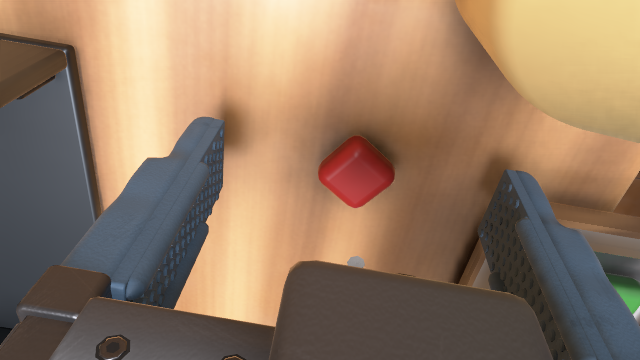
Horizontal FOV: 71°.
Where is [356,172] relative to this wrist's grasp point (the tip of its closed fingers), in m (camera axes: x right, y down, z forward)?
(0.000, -0.002, 0.008)

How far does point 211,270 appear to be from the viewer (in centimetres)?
21.9

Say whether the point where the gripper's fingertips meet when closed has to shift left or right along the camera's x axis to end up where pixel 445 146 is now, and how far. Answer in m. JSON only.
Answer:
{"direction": "right", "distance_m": 0.035}

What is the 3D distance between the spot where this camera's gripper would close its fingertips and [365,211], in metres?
0.037

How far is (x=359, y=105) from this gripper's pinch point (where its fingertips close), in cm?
2.7

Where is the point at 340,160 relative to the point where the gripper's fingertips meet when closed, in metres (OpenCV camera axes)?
(-0.006, -0.006, 0.007)

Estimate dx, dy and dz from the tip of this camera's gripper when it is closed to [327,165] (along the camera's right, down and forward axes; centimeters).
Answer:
(-1.0, -0.5, 1.0)

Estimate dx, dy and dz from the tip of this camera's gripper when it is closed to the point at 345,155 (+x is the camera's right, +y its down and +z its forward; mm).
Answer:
(-4, -8, 6)

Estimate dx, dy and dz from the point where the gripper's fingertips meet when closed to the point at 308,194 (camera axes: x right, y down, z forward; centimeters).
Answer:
(-1.8, 0.7, 3.1)

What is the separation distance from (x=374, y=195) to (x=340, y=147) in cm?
2.3

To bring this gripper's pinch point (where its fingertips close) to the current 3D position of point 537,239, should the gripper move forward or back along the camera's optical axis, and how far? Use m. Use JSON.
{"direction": "back", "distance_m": 0.037}

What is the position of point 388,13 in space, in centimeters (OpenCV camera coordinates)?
(2.2, -5.4, 14.6)

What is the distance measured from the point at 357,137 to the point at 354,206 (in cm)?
2.8

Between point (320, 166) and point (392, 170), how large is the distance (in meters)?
0.027

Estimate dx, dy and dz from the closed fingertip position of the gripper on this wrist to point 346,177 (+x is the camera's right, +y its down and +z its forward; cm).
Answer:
(-0.3, 0.0, 0.9)

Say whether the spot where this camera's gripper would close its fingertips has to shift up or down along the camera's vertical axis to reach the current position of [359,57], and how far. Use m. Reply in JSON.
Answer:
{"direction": "up", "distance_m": 0.042}

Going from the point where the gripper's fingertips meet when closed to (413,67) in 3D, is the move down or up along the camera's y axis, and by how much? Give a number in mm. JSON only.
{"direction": "up", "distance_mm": 38}

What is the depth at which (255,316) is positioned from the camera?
0.772 ft

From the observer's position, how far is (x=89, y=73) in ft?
0.547

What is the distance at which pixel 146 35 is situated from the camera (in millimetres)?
157
